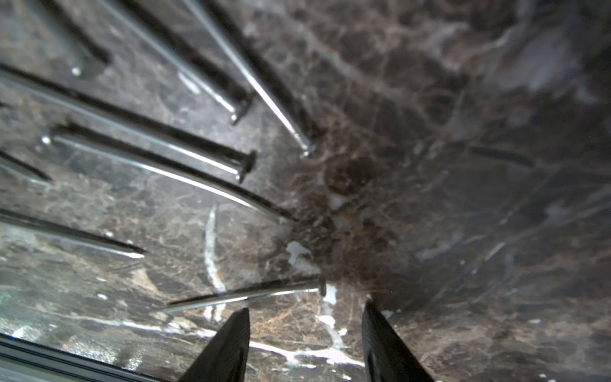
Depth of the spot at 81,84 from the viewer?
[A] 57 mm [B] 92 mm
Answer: A
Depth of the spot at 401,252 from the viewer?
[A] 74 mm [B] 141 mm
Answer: A
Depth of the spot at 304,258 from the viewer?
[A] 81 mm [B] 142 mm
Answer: A
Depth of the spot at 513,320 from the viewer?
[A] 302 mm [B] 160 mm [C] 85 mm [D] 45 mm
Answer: C
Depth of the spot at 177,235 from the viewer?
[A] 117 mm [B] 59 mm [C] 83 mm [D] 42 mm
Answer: C
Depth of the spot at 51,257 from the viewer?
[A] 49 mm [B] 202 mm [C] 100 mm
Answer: C
